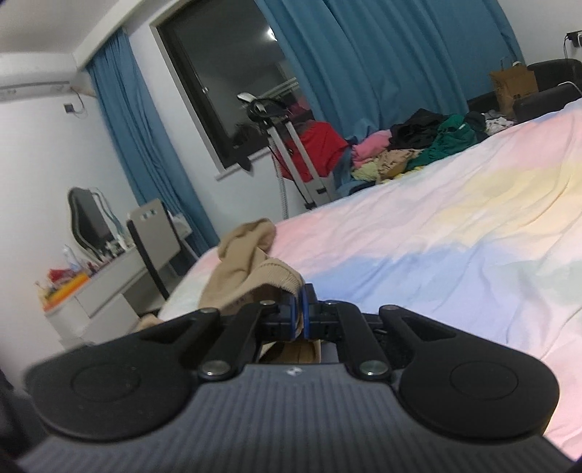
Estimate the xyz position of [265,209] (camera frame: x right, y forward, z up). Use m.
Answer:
(-0.212, 1.904, 0.114)

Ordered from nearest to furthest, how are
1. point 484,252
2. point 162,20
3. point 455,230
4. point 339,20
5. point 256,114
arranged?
1. point 484,252
2. point 455,230
3. point 256,114
4. point 339,20
5. point 162,20

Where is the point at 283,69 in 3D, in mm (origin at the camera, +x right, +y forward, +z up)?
(-79, 1644, 1076)

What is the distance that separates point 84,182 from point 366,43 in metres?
2.079

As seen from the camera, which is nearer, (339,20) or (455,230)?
(455,230)

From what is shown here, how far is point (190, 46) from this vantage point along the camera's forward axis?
165.6cm

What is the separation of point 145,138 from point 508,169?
211.1 cm

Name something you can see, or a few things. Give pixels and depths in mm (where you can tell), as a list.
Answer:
- blue curtains [381, 55]: 1353 mm
- bed [454, 226]: 356 mm
- tan garment [251, 269]

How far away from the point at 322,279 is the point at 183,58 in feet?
6.931

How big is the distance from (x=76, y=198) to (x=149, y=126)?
0.770 m

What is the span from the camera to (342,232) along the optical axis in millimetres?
531

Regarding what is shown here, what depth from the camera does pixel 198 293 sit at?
574 millimetres

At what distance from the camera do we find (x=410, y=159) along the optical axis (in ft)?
3.795

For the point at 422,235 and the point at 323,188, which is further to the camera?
the point at 323,188

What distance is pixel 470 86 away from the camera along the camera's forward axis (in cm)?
127.8

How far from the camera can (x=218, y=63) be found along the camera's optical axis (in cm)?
170.0

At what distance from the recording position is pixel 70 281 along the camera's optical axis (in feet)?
3.139

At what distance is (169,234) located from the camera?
4.971 feet
